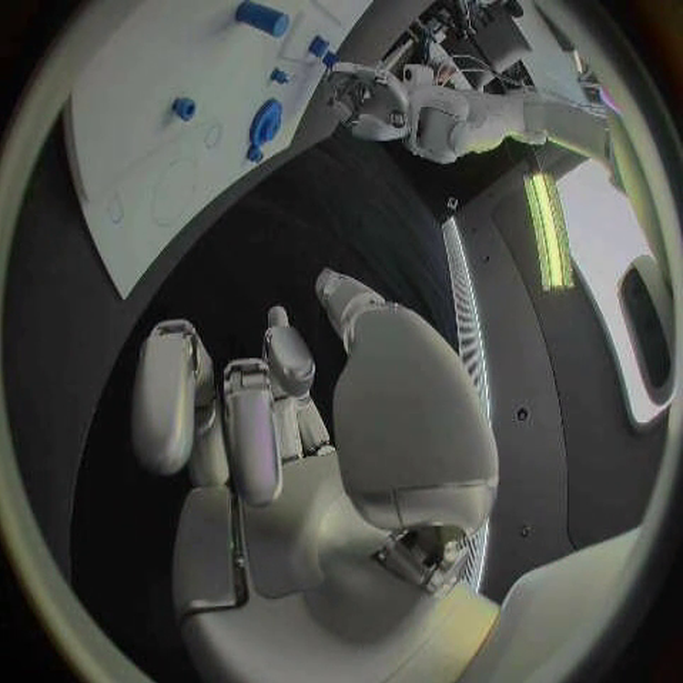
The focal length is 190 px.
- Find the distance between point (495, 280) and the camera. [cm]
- 152cm
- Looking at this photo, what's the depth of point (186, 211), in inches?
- 7in
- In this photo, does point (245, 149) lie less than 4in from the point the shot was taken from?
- No
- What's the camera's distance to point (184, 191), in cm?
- 14cm
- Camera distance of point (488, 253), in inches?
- 67in
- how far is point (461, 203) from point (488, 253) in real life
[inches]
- 45in
